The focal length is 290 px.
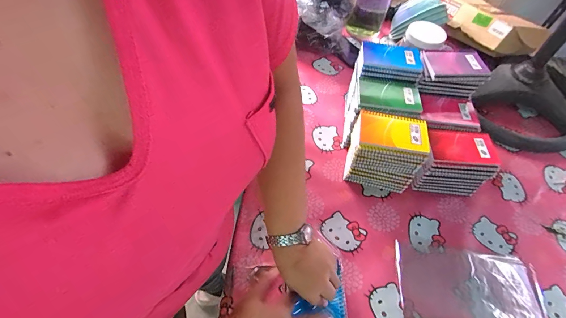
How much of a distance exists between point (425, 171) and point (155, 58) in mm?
553

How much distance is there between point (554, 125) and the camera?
74.3cm

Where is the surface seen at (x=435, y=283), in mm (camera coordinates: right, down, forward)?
(283, 230, 512)

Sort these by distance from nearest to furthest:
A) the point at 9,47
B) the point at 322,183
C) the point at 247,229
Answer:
the point at 9,47
the point at 247,229
the point at 322,183

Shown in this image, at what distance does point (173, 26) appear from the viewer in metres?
0.165

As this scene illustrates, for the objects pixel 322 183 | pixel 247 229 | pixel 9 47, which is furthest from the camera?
pixel 322 183

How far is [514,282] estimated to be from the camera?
0.508 meters

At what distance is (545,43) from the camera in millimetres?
781

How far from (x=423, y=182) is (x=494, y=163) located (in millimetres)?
131

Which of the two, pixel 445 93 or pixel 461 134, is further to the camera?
pixel 445 93

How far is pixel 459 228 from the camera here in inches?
22.57

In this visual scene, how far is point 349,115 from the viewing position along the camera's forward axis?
0.715 meters

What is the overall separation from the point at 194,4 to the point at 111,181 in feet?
0.359

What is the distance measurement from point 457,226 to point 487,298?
138 mm

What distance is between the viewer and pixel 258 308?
37.6cm

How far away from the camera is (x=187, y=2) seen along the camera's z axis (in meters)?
0.168

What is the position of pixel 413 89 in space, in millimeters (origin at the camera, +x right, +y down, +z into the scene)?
(282, -147, 614)

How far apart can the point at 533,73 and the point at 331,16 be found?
54.7 centimetres

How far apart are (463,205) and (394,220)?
0.164 m

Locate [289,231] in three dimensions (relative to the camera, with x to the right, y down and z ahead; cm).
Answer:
(1.0, 10.0, 39.1)

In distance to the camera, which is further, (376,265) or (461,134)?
(461,134)

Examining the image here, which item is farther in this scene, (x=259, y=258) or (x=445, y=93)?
(x=445, y=93)

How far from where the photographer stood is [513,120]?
0.770 m
